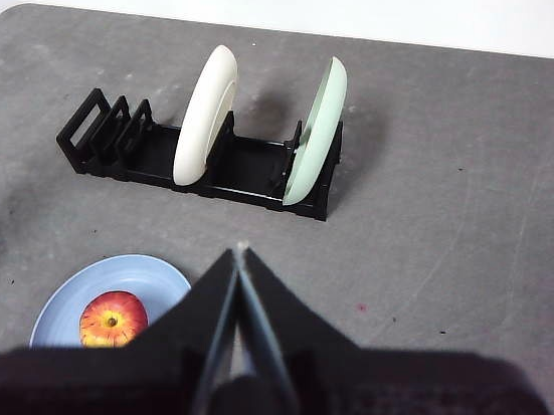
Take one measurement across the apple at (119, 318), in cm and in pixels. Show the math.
Actual size: about 7.3 cm
Edges: (80, 320), (147, 317)
Size in the image = sqrt((147 - 80)^2 + (320 - 317)^2) = 67 px
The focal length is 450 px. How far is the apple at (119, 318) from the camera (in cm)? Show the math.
Depth = focal length * actual size / size in the image = 450 * 7.3 / 67 = 49.0 cm
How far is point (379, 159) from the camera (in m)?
0.672
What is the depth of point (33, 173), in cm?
72.6
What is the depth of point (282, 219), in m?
0.625
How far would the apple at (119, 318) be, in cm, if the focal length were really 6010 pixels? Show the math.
Depth = focal length * actual size / size in the image = 6010 * 7.3 / 67 = 654.8 cm
